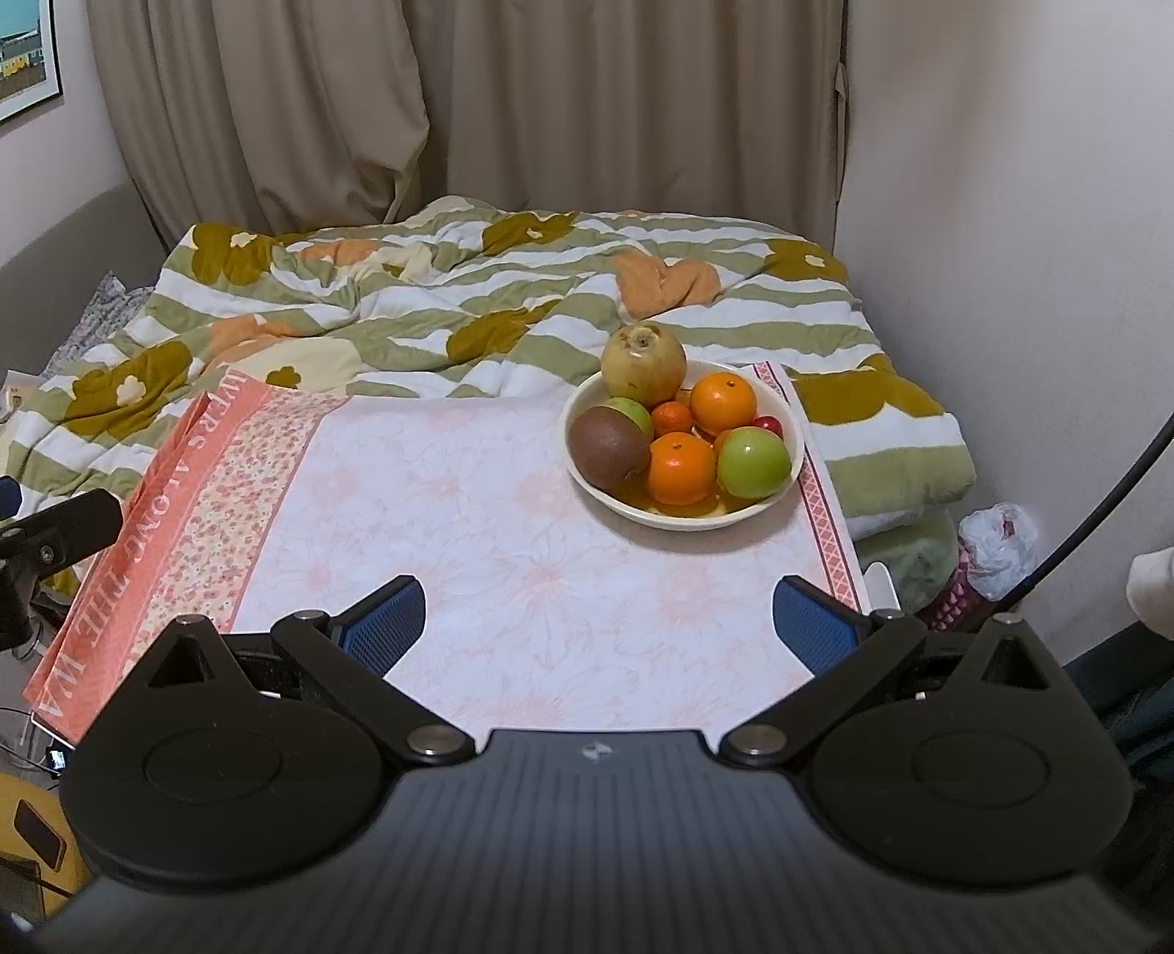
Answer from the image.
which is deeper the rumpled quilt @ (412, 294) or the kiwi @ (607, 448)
The rumpled quilt.
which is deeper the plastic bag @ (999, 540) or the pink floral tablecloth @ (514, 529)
The plastic bag.
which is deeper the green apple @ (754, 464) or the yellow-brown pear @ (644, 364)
The yellow-brown pear.
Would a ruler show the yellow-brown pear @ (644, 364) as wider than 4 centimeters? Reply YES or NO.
YES.
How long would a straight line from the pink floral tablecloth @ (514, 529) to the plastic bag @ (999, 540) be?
73.9 centimeters.
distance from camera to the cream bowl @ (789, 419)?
44.3 centimeters.
